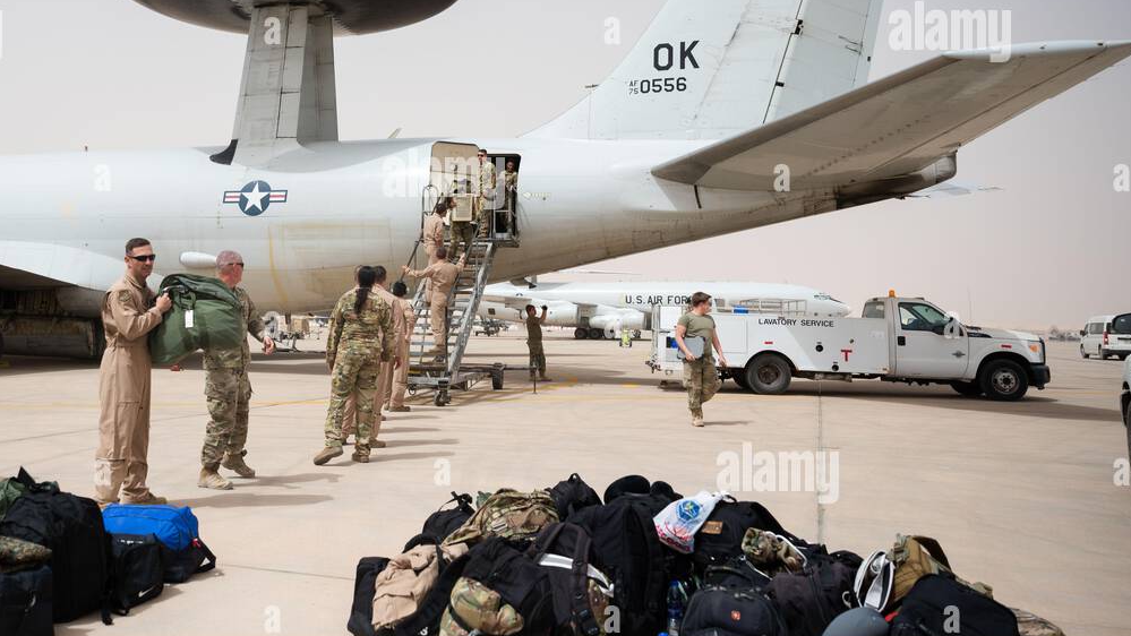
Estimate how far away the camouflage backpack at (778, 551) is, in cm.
412.5
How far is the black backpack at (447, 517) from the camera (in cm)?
472.7
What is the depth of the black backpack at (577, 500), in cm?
473.4
